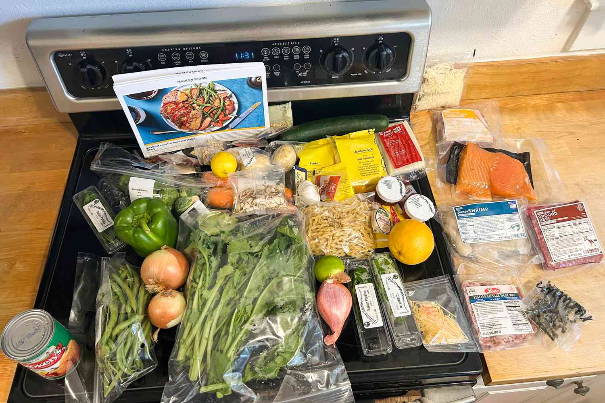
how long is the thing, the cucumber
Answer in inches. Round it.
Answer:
Approx. 8 in
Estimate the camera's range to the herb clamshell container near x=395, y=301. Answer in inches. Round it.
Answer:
Approx. 32 in
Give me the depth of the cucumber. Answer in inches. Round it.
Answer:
Approx. 38 in
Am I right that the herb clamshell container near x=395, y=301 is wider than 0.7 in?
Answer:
Yes
